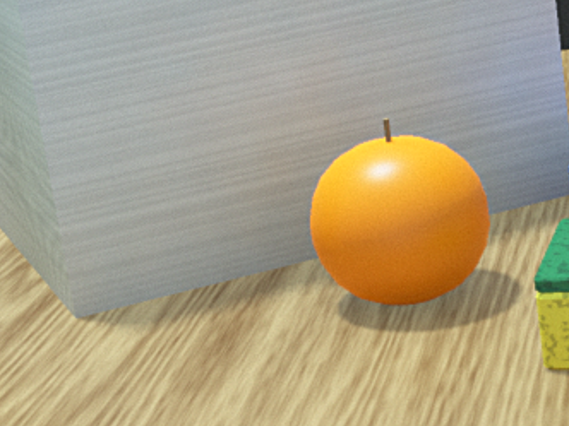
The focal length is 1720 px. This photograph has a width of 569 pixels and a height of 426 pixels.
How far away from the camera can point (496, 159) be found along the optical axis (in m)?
0.851

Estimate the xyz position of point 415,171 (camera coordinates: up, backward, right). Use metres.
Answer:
(0.017, -0.718, 0.054)

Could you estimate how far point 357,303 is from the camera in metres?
0.761

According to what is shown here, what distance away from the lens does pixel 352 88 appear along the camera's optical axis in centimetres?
81.6

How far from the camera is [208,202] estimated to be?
31.65 inches

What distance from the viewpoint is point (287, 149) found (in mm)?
812

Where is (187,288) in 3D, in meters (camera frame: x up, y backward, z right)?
(-0.035, -0.810, -0.045)

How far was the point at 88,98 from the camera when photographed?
0.772 meters

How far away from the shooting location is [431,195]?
71.5cm

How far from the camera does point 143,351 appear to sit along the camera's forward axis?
740 mm

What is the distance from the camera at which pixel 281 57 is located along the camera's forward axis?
2.626 ft
